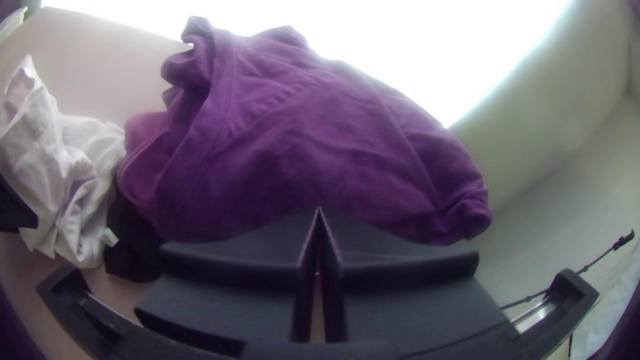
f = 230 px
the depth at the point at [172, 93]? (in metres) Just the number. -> 0.187
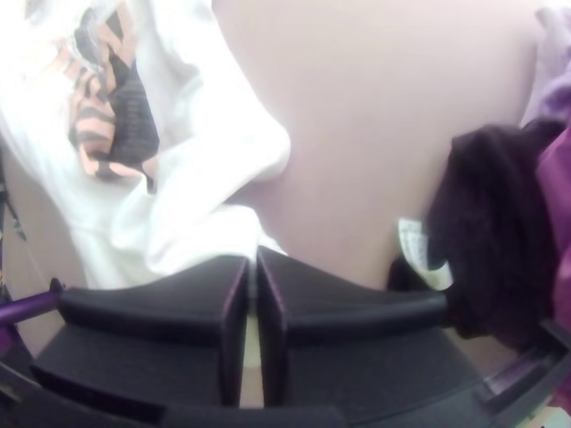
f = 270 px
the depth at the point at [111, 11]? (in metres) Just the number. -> 0.177
